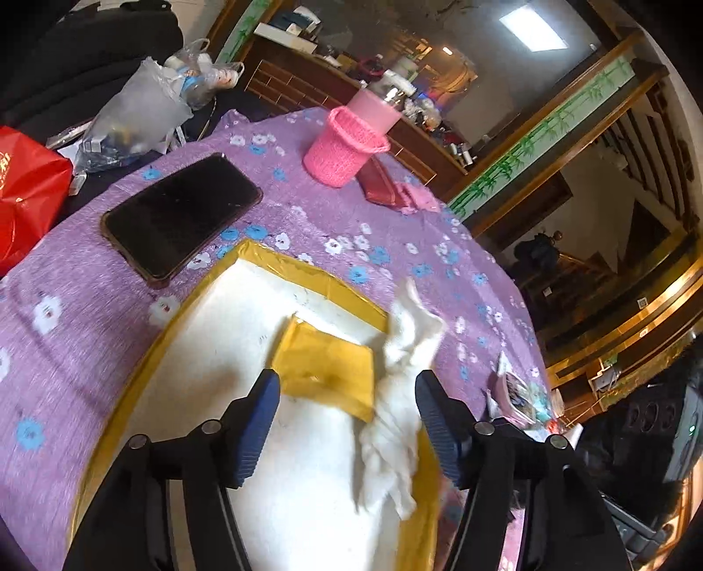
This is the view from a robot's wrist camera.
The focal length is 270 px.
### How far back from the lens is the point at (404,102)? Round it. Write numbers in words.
twenty-eight centimetres

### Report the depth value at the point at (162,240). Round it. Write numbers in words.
sixteen centimetres

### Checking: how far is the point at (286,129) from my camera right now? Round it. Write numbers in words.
thirty-seven centimetres

